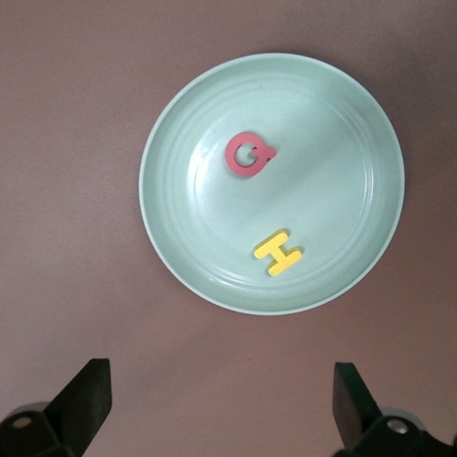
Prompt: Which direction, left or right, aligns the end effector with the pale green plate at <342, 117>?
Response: Right.

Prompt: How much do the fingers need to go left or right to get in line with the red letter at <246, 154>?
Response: Right by 0.010 metres.

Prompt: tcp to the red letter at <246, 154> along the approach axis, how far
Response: 0.141 metres.

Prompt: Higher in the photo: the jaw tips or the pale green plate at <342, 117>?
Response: The pale green plate at <342, 117>.

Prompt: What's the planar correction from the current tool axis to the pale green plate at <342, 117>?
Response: Right by 0.081 metres; up by 0.142 metres.

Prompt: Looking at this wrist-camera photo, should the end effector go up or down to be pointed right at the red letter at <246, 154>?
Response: Up.

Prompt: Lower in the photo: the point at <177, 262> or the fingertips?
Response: The fingertips.

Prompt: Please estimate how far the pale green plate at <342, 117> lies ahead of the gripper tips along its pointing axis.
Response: 0.132 metres.

